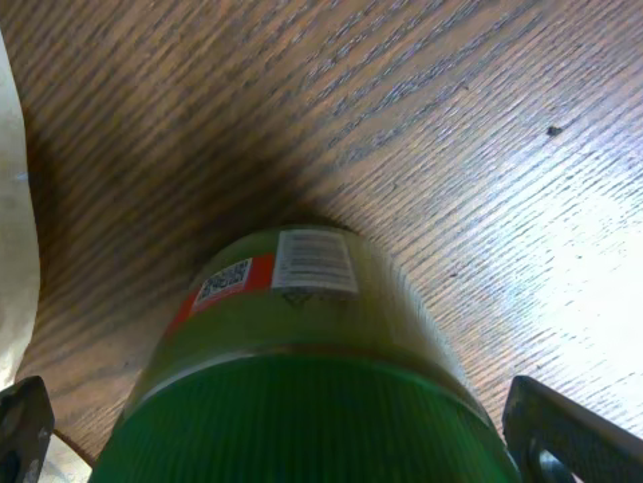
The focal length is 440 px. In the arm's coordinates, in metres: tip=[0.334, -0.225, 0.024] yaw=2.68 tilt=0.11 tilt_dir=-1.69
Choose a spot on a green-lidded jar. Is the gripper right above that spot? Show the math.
Green-lidded jar: pixel (302, 388)
Spot straight below the gripper: (285, 322)
Offset right in the image: about 0.004 m
Offset up in the image: about 0.030 m, ignoring height (the point only appears below the landing spot because of the viewpoint)
Image right, in the arm's axes = (cos(yaw), sin(yaw)) = (cos(2.68), sin(2.68)) = (-0.895, 0.445)
Image up, in the arm's axes = (-sin(yaw), cos(yaw)) = (-0.445, -0.895)
Move = offset right * image right + offset up * image up = 0.004 * (-0.895, 0.445) + 0.030 * (-0.445, -0.895) = (-0.017, -0.025) m
Goal = tip + move = (0.334, -0.225) + (-0.017, -0.025) = (0.317, -0.250) m
Length of the move = sqrt((-0.017)^2 + (-0.025)^2) = 0.030 m
Lined up (within 0.02 m)? 0.030 >= 0.02, so no
